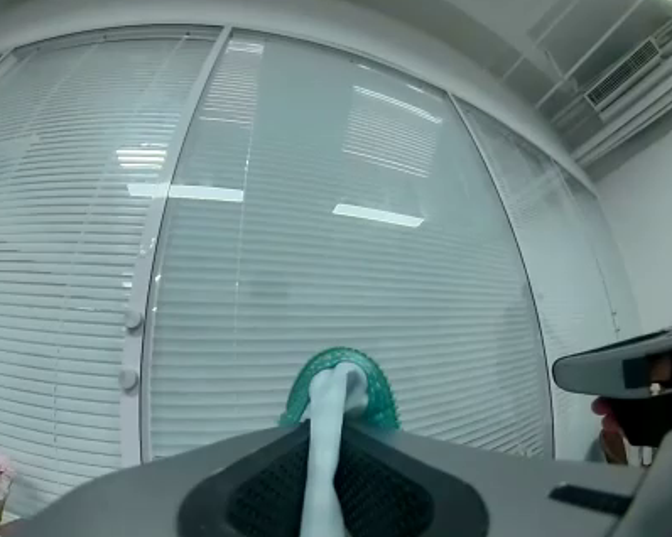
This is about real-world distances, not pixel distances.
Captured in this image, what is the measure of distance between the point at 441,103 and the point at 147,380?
1.493 meters

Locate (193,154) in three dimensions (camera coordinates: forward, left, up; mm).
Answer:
(530, 332, 276)

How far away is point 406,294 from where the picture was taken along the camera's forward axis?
1.929ft

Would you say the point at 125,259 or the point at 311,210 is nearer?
the point at 125,259

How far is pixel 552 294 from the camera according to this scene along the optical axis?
82.2cm

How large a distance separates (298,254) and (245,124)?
0.410m

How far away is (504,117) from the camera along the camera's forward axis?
4.422 ft

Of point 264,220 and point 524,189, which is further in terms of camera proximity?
point 524,189

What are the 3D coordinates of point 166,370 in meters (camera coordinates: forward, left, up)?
(0.356, 0.284, -0.169)

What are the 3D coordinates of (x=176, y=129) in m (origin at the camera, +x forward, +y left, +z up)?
(0.528, 0.387, 0.353)

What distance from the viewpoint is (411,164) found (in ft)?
2.587

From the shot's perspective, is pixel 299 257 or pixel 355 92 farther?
pixel 355 92

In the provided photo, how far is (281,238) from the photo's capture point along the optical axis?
52.8 centimetres

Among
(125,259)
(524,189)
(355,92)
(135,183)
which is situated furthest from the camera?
(524,189)

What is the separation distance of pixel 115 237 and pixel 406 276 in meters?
0.636

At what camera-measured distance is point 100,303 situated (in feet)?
1.134

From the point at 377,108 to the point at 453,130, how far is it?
1.262 feet

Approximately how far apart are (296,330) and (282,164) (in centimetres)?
40.8

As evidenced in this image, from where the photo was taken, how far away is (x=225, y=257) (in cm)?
46.9

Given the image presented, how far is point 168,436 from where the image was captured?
1.035 ft

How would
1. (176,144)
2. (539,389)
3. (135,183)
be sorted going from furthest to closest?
(539,389) → (176,144) → (135,183)

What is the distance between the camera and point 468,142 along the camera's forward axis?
1.016m

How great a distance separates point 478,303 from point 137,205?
86.6cm
